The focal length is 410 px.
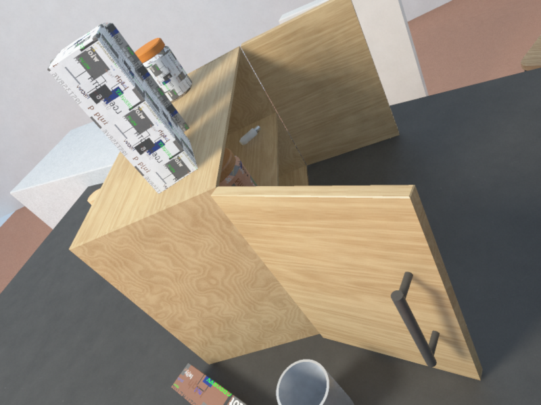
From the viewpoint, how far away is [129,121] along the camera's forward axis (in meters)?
0.450

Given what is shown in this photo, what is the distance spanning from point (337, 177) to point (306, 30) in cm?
30.9

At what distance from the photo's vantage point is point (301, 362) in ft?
1.675

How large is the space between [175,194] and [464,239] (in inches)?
17.54

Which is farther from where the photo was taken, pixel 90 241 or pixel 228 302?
pixel 228 302

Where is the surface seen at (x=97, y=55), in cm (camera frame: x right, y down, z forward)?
(-17.4, -14.9, 40.8)

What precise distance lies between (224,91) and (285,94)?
230 mm

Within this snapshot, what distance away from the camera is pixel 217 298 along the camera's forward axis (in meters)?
0.577

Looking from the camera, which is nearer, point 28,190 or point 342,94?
point 342,94

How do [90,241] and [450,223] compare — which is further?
[450,223]

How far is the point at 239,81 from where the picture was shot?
0.835 meters

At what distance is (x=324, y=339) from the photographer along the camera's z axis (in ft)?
2.052

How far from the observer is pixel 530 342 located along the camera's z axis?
48.9 cm

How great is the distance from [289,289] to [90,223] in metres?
0.278

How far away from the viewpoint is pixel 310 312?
0.571 m

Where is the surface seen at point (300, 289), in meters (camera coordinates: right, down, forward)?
(0.039, 0.113, 0.526)

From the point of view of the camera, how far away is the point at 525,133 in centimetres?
72.3
